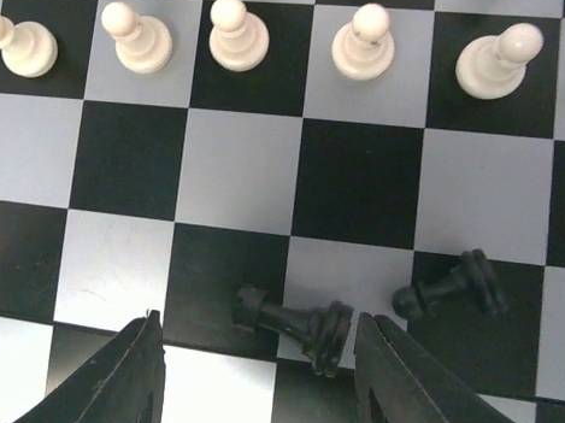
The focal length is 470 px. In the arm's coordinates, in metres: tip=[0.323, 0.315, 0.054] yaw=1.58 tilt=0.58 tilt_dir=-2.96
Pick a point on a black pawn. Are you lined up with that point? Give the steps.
Black pawn: pixel (318, 329)
Spot straight below the gripper: (268, 321)
Gap right in the image ≈ 0.012 m
Gap up in the image ≈ -0.001 m
Image right, in the arm's axes = (cos(yaw), sin(yaw)) = (cos(1.58), sin(1.58)) = (-0.009, 1.000)
Image up, in the arm's axes = (-sin(yaw), cos(yaw)) = (-1.000, -0.009)
Move = gap right · image right + gap up · image up = 0.012 · (-0.009, 1.000) + (-0.001) · (-1.000, -0.009) = (0.001, 0.012) m
Goal = tip + move = (0.323, 0.315) + (0.001, 0.012) = (0.324, 0.327) m
Distance to move = √(0.001² + 0.012²) = 0.012 m
Lined up (within 0.02 m)? 0.012 < 0.02, so yes
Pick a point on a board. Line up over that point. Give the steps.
Board: pixel (53, 206)
Spot straight below the gripper: (268, 321)
Gap right in the image ≈ -0.062 m
Gap up in the image ≈ 0.030 m
Image right, in the arm's axes = (cos(yaw), sin(yaw)) = (cos(1.58), sin(1.58)) = (-0.009, 1.000)
Image up, in the arm's axes = (-sin(yaw), cos(yaw)) = (-1.000, -0.009)
Move = gap right · image right + gap up · image up = -0.062 · (-0.009, 1.000) + 0.030 · (-1.000, -0.009) = (-0.029, -0.062) m
Goal = tip + move = (0.323, 0.315) + (-0.029, -0.062) = (0.294, 0.253) m
Distance to move = √((-0.029)² + (-0.062)²) = 0.068 m
Lined up to begin with (within 0.02 m)? 0.068 ≥ 0.02, so no
